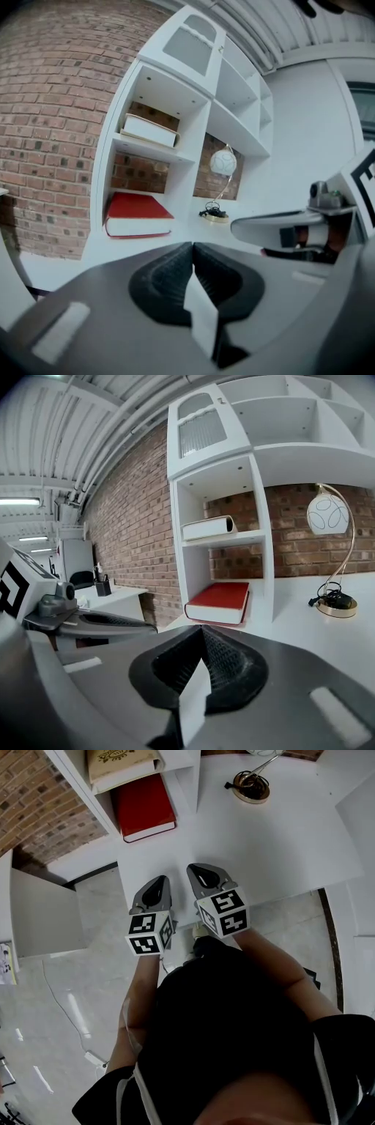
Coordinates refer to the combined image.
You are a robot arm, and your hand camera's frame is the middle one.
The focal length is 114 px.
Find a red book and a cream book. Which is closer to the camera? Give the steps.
Red book: pixel (222, 599), depth ≈ 34.0 cm
Cream book: pixel (209, 527), depth ≈ 30.9 cm
Comparison: 30.9 < 34.0
Closer: cream book
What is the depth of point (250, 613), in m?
0.344
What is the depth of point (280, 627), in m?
0.247
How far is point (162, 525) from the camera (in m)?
0.797
